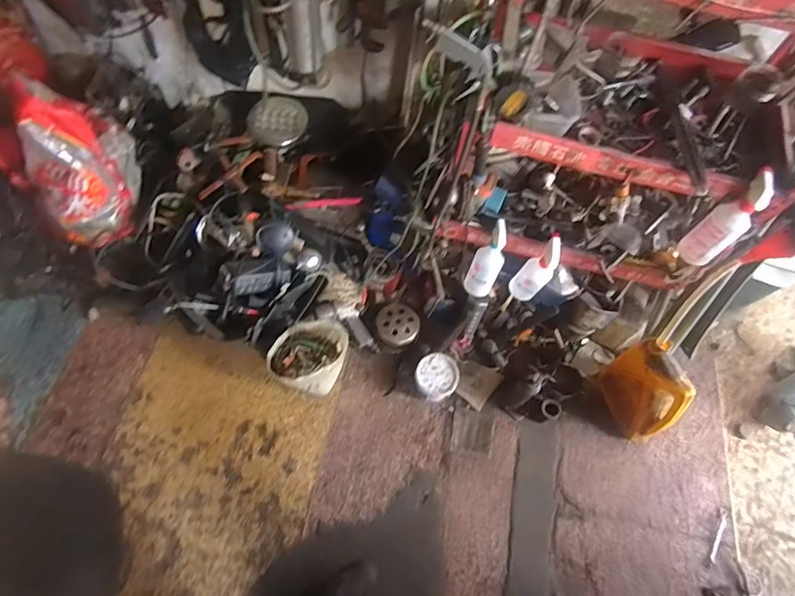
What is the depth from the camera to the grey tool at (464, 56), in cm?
81.1
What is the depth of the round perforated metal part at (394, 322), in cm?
148.5
